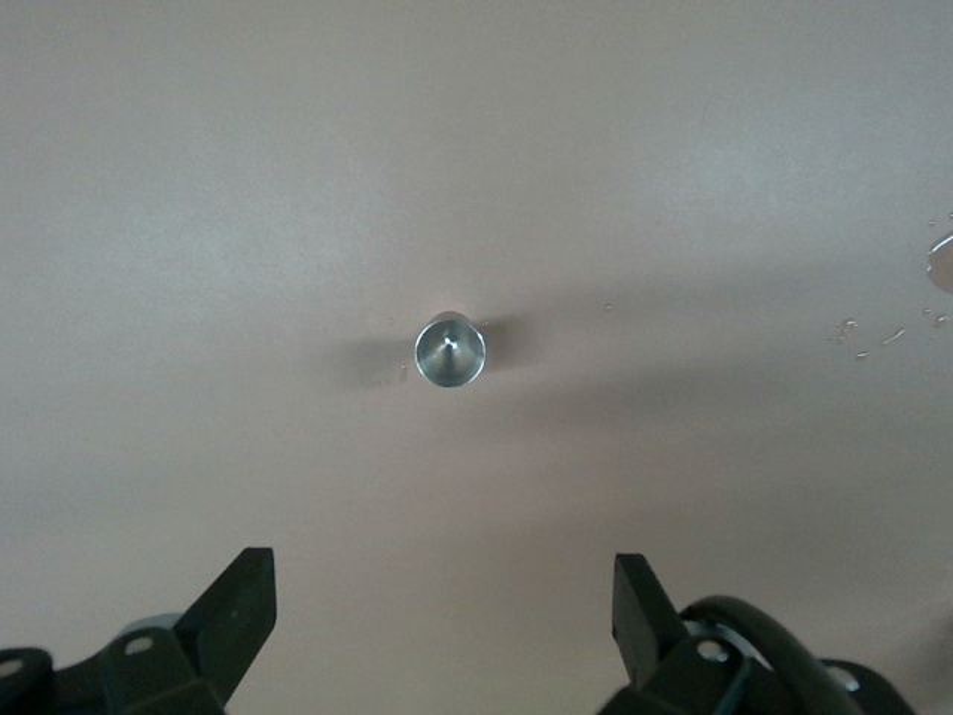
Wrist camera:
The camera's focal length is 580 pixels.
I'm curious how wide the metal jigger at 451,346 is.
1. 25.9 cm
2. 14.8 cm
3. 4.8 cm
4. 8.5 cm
3
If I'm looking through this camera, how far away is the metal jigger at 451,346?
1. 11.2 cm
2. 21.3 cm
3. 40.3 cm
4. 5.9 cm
3
